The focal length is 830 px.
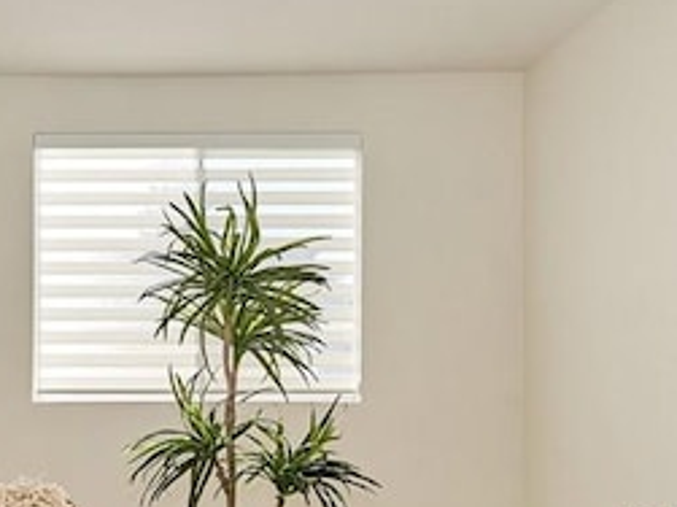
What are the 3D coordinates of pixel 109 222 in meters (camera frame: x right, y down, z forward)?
(-1.22, -0.16, 4.29)

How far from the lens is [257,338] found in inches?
118

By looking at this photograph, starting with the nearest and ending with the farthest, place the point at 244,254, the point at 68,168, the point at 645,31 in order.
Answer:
1. the point at 244,254
2. the point at 645,31
3. the point at 68,168

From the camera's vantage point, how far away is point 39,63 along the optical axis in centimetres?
407

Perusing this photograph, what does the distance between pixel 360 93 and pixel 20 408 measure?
2440 mm

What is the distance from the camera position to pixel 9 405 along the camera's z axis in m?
4.07

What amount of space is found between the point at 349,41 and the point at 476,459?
2206 mm

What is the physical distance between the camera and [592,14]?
13.1ft

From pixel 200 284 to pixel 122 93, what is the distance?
1808 millimetres

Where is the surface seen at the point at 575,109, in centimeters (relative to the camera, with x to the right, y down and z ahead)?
(103, -63, 415)

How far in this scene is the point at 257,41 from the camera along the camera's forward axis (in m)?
3.96

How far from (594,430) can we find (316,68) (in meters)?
2.19

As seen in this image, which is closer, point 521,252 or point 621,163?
point 621,163

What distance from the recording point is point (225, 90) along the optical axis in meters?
4.43

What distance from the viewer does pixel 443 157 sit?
4.61 m

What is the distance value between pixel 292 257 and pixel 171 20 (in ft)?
4.69

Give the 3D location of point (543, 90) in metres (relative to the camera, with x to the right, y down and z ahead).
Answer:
(0.96, -0.78, 4.48)

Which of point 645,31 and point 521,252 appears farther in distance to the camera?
point 521,252

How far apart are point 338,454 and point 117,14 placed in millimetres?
2401

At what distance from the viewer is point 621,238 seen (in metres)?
3.71

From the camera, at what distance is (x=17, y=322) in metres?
4.14

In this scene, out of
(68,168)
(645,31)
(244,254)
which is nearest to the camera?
(244,254)

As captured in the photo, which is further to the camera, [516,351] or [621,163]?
[516,351]
